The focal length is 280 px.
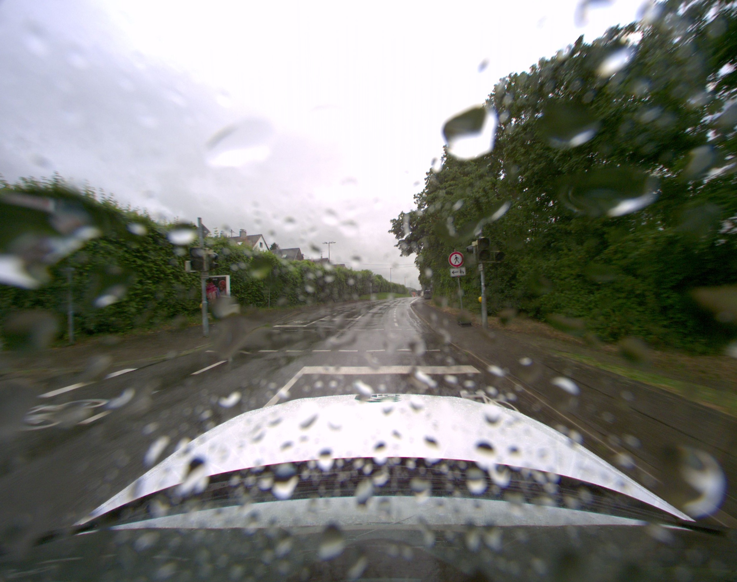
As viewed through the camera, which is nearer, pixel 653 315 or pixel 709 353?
pixel 709 353

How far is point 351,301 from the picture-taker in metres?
41.3

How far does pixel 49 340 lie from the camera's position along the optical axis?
24.3 feet

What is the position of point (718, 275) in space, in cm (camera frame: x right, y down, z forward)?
(681, -28, 544)

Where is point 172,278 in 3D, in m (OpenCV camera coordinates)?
(-8.06, -0.41, 11.06)

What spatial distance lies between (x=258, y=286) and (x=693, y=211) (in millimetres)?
19284

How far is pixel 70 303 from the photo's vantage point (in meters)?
7.60

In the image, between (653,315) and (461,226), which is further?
(461,226)

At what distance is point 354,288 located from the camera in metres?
44.9

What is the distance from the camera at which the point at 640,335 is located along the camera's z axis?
21.3 feet

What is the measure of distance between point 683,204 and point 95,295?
47.4 feet

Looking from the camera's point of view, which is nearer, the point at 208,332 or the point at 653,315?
the point at 653,315

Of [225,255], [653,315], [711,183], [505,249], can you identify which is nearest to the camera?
[711,183]

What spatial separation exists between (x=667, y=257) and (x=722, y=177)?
209 centimetres

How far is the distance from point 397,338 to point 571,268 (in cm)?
563

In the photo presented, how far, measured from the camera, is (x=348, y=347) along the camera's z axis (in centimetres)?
765

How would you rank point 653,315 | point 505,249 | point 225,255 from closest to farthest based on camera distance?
1. point 653,315
2. point 505,249
3. point 225,255

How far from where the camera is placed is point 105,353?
696 cm

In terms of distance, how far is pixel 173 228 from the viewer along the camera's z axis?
11162 mm

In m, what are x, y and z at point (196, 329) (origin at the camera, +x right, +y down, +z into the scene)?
(-6.81, 1.54, 10.62)

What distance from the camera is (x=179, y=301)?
1168 centimetres

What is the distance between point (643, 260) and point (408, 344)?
607cm

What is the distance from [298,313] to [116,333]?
12650 mm
